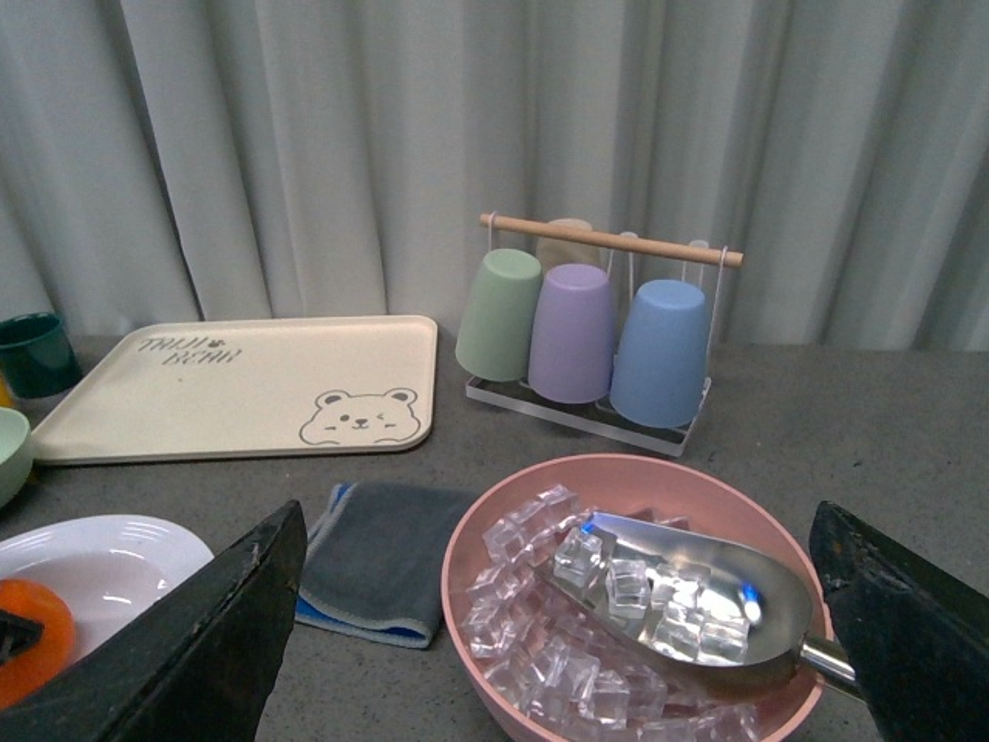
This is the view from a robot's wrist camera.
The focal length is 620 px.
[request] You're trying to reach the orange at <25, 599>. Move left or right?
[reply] Left.
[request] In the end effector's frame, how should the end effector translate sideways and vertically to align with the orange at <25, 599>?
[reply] Left: 289 millimeters and down: 227 millimeters.
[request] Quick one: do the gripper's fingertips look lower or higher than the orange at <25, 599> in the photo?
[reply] Higher.
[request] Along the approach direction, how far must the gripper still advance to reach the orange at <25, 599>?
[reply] Approx. 172 millimeters.
